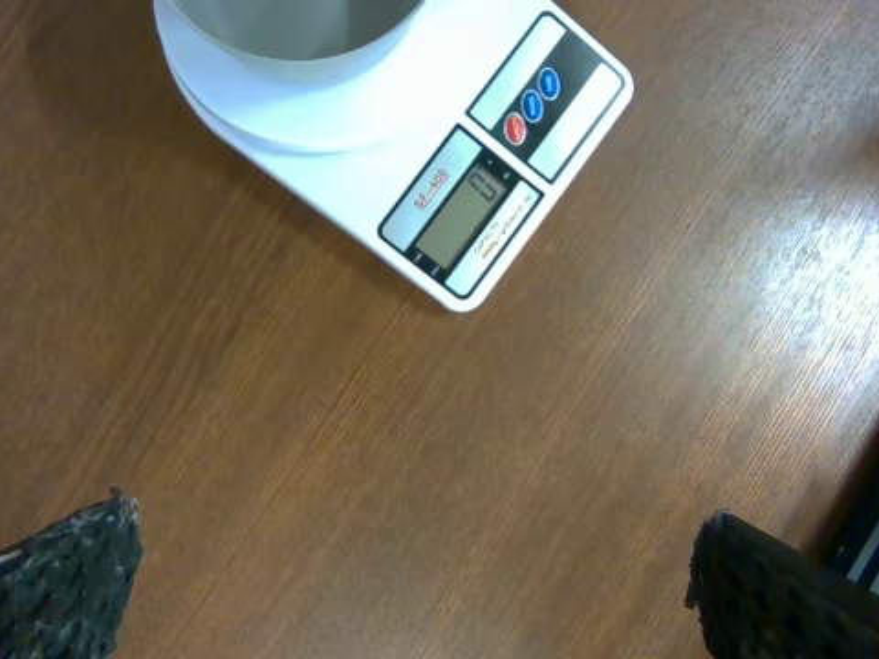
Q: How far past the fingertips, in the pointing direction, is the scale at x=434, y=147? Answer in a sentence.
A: The approach depth from the fingertips to the scale at x=434, y=147 is about 22.6 cm.
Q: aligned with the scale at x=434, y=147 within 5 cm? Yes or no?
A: Yes.
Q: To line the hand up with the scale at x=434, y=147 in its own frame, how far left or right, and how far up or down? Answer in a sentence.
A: The in-plane displacement from the gripper axis to the scale at x=434, y=147 amounts to 0.5 cm to the right and 2.5 cm up.
